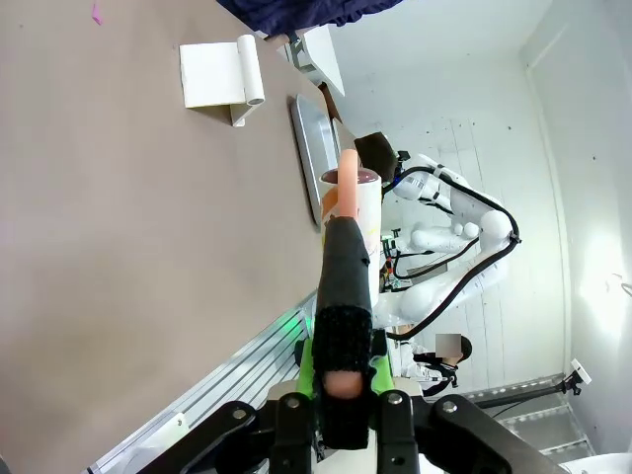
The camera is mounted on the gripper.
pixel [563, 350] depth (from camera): 133 in
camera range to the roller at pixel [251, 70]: 18 in
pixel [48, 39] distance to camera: 9 in
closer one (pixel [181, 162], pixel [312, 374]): pixel [312, 374]
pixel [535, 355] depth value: 139 in
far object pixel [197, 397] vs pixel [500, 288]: pixel [500, 288]
